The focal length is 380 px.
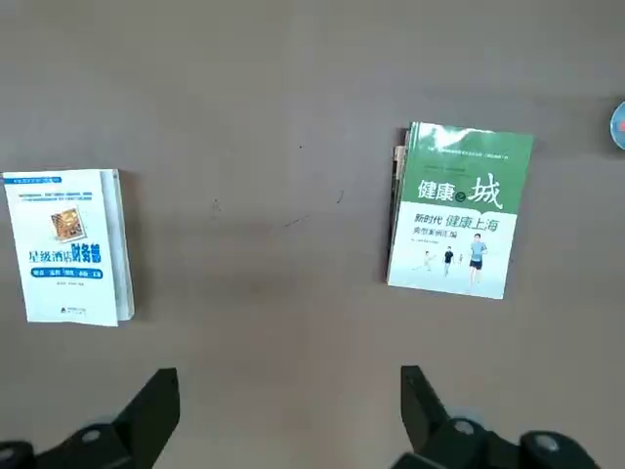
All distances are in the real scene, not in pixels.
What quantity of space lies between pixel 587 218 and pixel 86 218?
763 millimetres

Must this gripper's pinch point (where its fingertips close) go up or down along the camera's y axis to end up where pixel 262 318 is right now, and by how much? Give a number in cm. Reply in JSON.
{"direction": "down", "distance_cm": 7.9}

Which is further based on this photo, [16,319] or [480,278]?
[16,319]

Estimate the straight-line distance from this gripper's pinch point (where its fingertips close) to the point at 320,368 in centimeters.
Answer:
50.1

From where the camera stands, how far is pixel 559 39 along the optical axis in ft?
1.77

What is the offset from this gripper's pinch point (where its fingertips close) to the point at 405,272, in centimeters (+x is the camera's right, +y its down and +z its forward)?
(14.6, -0.1, 40.8)

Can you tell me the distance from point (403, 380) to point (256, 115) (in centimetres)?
50.2

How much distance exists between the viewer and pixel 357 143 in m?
0.57

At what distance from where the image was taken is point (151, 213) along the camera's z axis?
0.59 metres

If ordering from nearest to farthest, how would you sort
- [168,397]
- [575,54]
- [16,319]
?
[168,397] < [575,54] < [16,319]

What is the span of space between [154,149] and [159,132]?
26 millimetres

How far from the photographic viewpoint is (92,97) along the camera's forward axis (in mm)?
567

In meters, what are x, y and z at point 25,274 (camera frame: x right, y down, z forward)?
(-0.446, 0.059, 0.581)

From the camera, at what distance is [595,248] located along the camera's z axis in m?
0.59

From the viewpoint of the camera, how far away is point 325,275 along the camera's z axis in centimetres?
60.3

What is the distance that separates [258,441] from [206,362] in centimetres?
16.8

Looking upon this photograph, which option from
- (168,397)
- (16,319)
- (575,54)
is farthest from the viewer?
(16,319)

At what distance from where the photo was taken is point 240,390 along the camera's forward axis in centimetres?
63.7

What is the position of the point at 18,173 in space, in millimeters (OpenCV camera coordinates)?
(-441, -94, 559)

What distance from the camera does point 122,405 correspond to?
2.117 feet

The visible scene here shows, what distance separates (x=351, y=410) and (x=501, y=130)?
510 millimetres

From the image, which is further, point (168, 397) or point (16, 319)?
point (16, 319)

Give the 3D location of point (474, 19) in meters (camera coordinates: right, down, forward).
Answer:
(0.230, -0.312, 0.539)

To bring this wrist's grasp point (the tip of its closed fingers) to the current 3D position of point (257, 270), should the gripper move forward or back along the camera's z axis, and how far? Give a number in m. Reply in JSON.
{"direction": "forward", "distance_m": 0.449}

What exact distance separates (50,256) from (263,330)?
0.35 m

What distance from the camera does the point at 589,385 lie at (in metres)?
0.62
